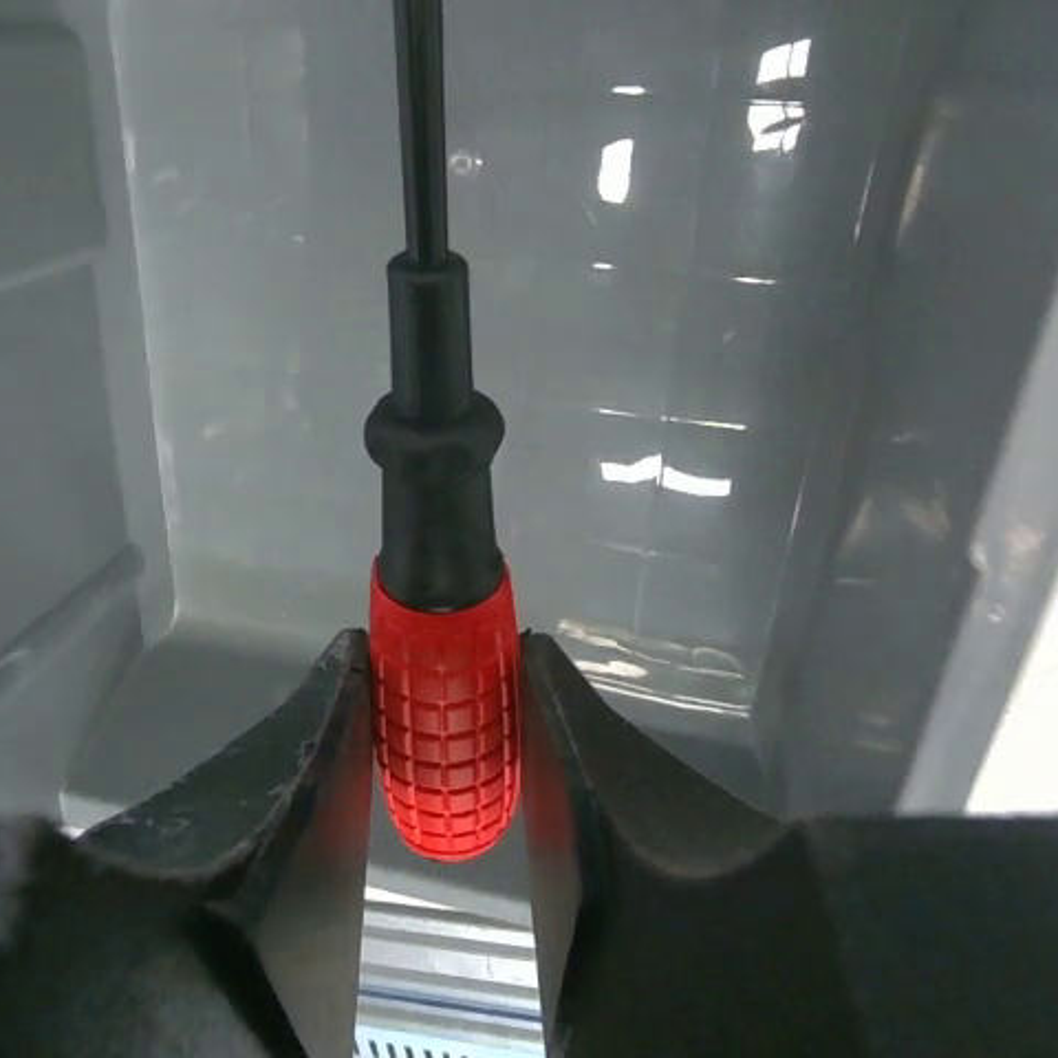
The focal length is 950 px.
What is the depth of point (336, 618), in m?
0.404
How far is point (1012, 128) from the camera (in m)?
0.178
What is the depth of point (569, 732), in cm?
10.2
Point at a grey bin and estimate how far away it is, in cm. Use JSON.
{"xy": [7, 225], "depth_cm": 29.2}
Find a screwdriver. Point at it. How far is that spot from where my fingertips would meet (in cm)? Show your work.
Where the fingertips would meet: pixel (451, 652), depth ~ 14.9 cm
Screwdriver: pixel (441, 607), depth ~ 12.8 cm
Ahead = object depth - fingertip depth = 12.8 - 14.9 = -2.1 cm
Right of the fingertips ~ -0.1 cm
Down from the fingertips ~ -0.9 cm
Distance = sqrt(ahead**2 + right**2 + down**2) = sqrt((-2.1)**2 + (-0.1)**2 + (-0.9)**2) = 2.3 cm
